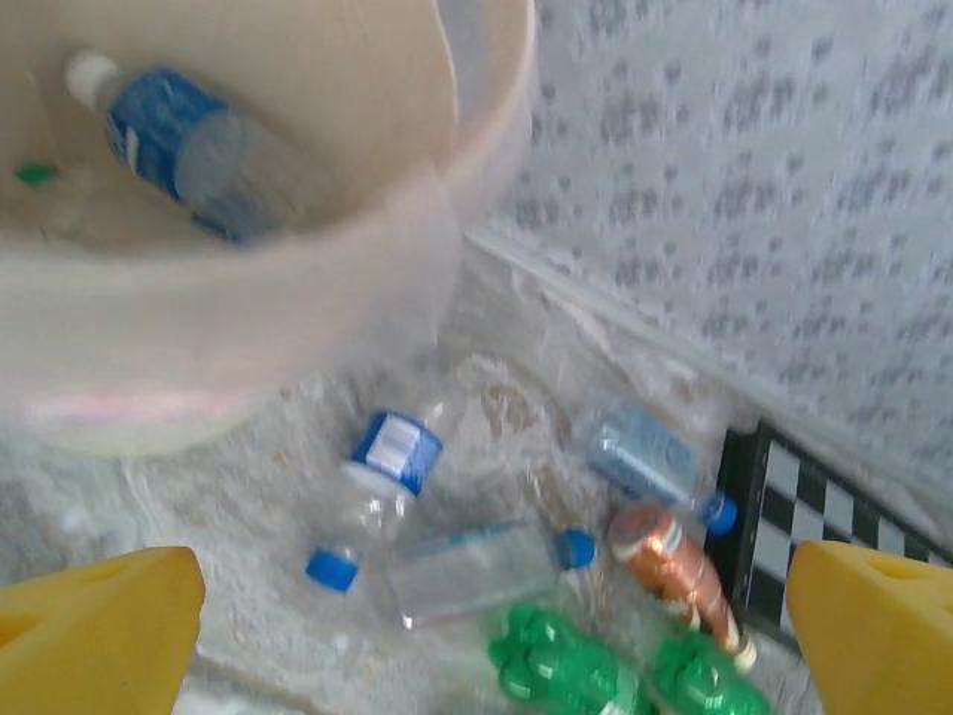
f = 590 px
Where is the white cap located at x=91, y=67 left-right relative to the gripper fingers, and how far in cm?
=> 22.7 centimeters to the left
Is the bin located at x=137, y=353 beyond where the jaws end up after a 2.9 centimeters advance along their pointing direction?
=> yes
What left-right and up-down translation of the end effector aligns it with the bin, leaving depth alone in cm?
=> 8.0 centimeters to the left, 1.6 centimeters up
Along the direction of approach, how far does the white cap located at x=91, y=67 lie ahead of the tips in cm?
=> 29.5 centimeters
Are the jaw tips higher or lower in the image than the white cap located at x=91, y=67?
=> lower
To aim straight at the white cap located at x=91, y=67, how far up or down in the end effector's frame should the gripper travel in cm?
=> 7.9 centimeters up
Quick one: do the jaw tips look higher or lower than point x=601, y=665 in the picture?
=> higher
